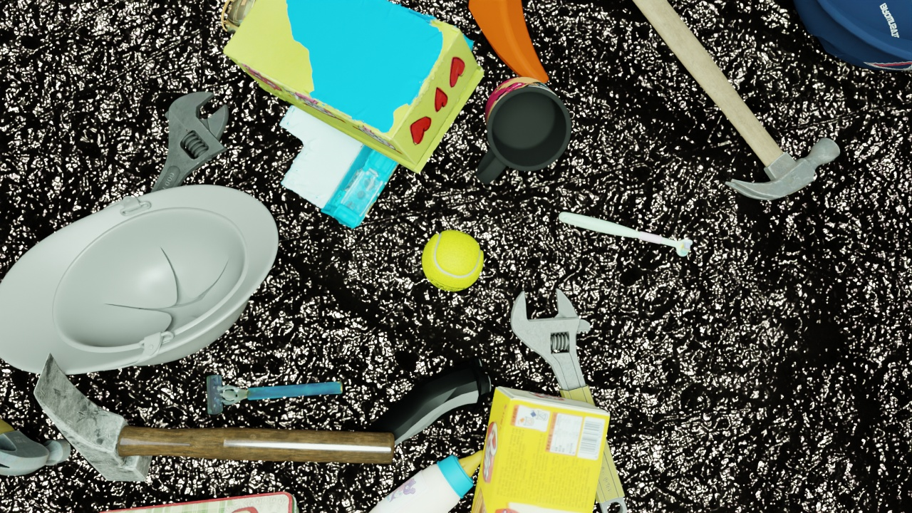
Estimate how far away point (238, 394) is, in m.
0.690
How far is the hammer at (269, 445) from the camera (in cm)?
61.4
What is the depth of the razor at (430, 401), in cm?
69.7
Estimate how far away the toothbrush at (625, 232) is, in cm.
73.5
